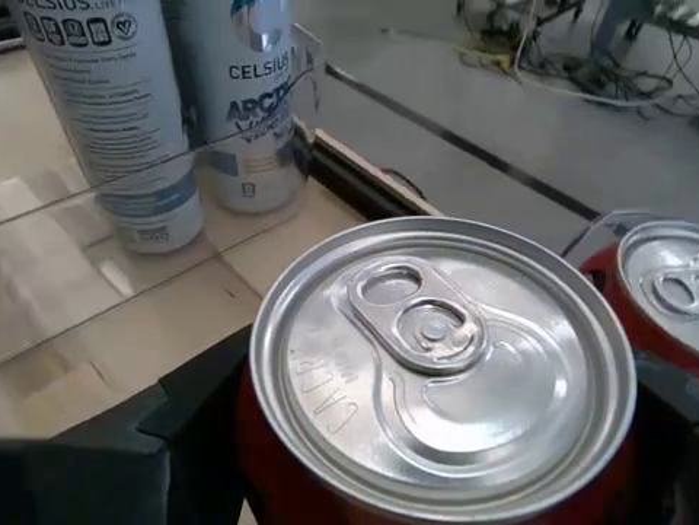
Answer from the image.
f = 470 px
**Question:** What's the distance to pixel (152,218) from the camera position? A rough figure will do. Write numbers in words.
**Answer:** twenty-seven centimetres

**Question:** What is the Euclidean distance between pixel (152,218) and pixel (667,73)? A rough figure will do. Write numbers in words.
**Answer:** two hundred ninety centimetres

**Question:** Let me know the depth of pixel (516,417). A rough figure will do. Write numbers in words.
**Answer:** seven centimetres

**Question:** How far is pixel (24,120) from where the picture was taken? A rough figure will do. Write numbers in words.
**Answer:** thirty-nine centimetres

**Question:** Looking at this photo, what's the depth of pixel (667,73)? A rough figure will do. Write numbers in words.
**Answer:** two hundred thirty-nine centimetres

**Question:** how far away is pixel (24,120) from pixel (382,25)
A rough figure will do. Write numbers in words.
**Answer:** two hundred sixty-three centimetres

**Question:** Which of pixel (682,282) and pixel (347,360) is at the greater distance from the camera?
**Answer:** pixel (682,282)

